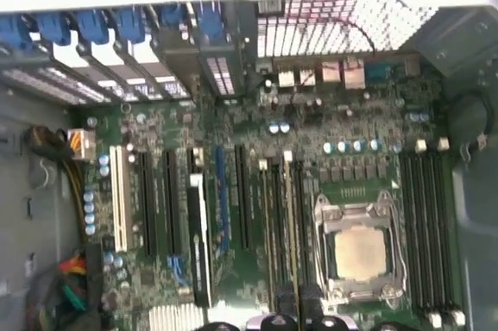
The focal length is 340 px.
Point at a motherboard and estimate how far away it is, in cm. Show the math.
Position in the image: (368, 217)
Endpoints: (86, 230), (452, 201)
Apparent size = √((452 - 86)² + (230 - 201)²) = 367 px
True size ≈ 31.5 cm
Depth = focal length · true size / apparent size = 340 · 31.5 / 367 = 29.2 cm
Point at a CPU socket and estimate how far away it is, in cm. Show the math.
Position in the image: (361, 267)
Endpoints: (356, 203), (363, 301)
Apparent size = √((363 - 356)² + (301 - 203)²) = 98 px
True size ≈ 8.4 cm
Depth = focal length · true size / apparent size = 340 · 8.4 / 98 = 29.1 cm
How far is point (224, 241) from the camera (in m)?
0.285
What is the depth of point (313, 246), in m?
0.294
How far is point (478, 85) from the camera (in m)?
0.258
